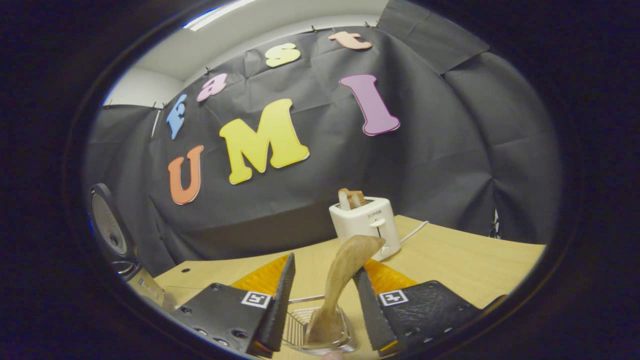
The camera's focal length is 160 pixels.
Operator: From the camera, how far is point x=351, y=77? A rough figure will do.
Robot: 51 centimetres
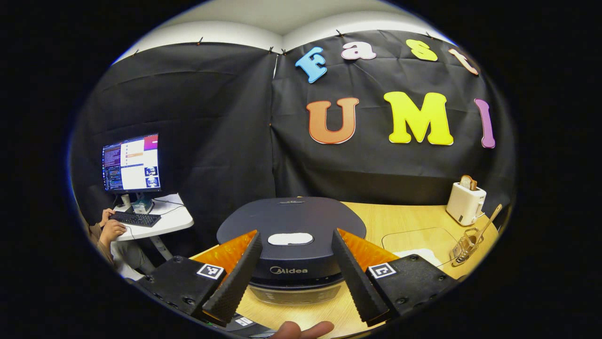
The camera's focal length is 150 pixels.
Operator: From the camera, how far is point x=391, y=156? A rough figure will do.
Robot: 61 centimetres
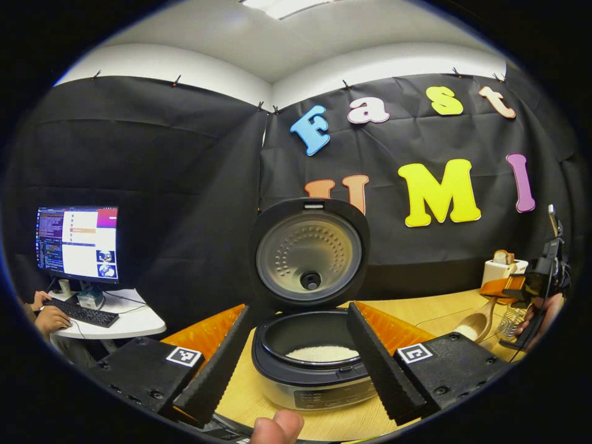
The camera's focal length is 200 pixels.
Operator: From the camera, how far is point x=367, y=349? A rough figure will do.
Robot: 8 centimetres
